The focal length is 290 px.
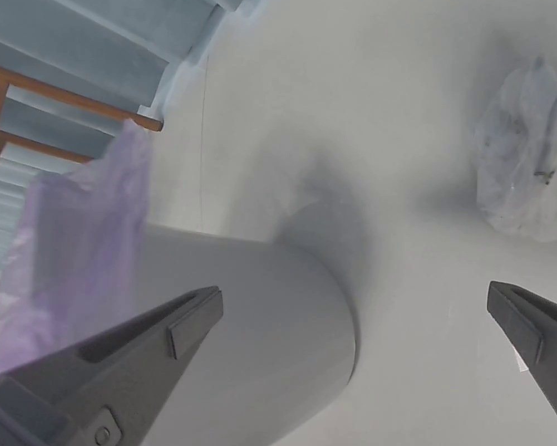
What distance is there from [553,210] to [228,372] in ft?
0.711

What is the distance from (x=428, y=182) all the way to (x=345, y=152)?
99 mm

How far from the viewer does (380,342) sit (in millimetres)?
247

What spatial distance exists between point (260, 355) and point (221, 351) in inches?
1.11

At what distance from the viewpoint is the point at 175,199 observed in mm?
577

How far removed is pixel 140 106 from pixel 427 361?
0.792 meters

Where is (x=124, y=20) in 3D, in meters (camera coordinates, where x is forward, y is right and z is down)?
(0.480, -0.339, -0.375)

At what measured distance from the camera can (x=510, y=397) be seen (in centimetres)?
16.2

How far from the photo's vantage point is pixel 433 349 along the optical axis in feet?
0.692

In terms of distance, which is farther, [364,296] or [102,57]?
[102,57]

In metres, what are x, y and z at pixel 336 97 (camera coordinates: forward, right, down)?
(0.304, 0.063, -0.142)

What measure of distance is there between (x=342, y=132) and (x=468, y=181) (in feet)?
0.480

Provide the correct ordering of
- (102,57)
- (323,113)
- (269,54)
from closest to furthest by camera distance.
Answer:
(323,113) < (269,54) < (102,57)

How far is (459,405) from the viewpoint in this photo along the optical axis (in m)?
0.191

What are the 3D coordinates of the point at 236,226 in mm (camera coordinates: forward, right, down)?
(416, -58, 6)

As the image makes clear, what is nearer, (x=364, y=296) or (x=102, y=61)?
(x=364, y=296)

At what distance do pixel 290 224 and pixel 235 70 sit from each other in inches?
12.86

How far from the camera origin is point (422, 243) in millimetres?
224

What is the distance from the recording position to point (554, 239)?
0.135 m

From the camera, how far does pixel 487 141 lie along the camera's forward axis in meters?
0.151

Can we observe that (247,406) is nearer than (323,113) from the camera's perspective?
Yes

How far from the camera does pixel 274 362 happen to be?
0.195m

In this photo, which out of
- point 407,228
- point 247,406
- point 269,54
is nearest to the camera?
point 247,406
